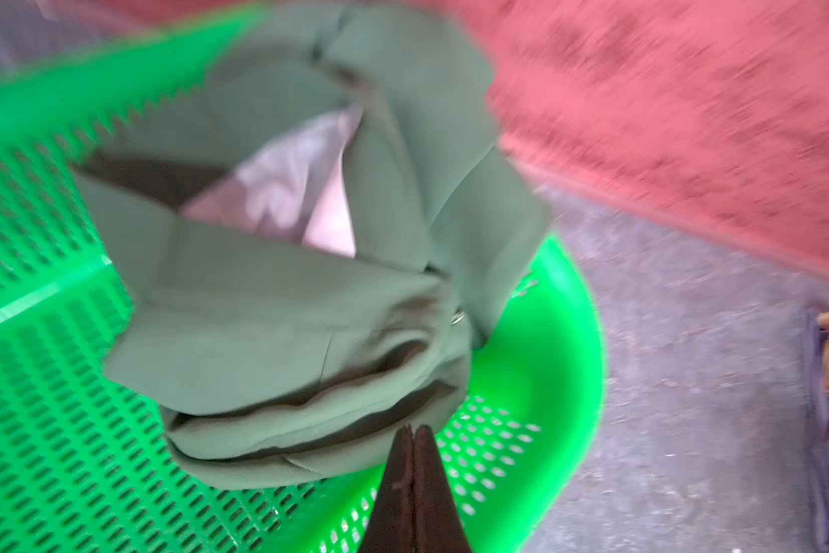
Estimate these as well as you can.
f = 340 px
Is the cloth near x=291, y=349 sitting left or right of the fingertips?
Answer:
left
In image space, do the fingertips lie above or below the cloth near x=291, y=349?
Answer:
below
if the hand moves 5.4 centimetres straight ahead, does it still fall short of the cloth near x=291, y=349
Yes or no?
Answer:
yes
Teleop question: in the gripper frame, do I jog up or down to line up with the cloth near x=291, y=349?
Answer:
down
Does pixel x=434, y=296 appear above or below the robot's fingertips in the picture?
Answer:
above
